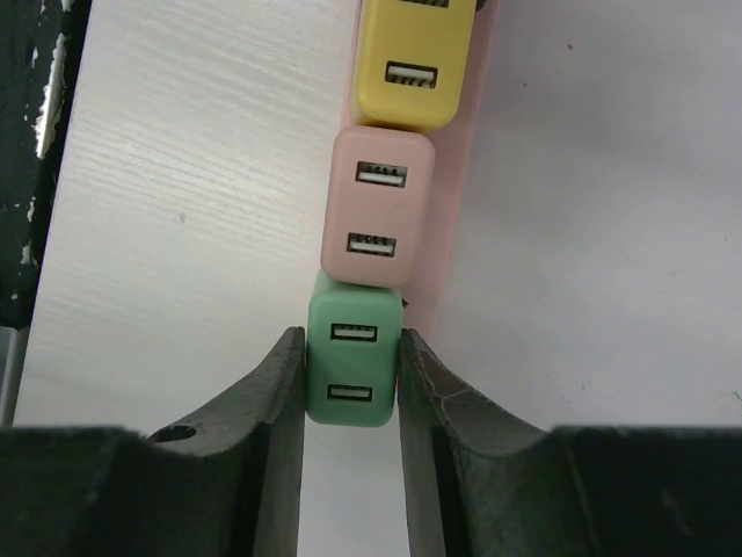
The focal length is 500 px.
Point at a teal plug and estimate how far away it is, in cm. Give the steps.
Location: (355, 312)
Edge pixels: (344, 425), (358, 286)
Span in pixels = √((358 - 344)² + (425 - 286)²) = 140 px
Actual span ≈ 4.0 cm
Depth = focal length · actual span / span in pixels = 500 · 4.0 / 140 = 14.3 cm
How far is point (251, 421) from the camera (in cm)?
8.0
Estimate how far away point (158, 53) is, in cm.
18.7
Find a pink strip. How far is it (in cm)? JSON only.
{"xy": [451, 138], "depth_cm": 18.7}
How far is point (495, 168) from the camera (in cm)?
19.5
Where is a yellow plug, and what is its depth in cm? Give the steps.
Location: (413, 34)
Edge pixels: (356, 55), (464, 67)
Span in pixels = √((464 - 356)² + (67 - 55)²) = 109 px
Actual span ≈ 2.5 cm
Depth = focal length · actual span / span in pixels = 500 · 2.5 / 109 = 11.5 cm
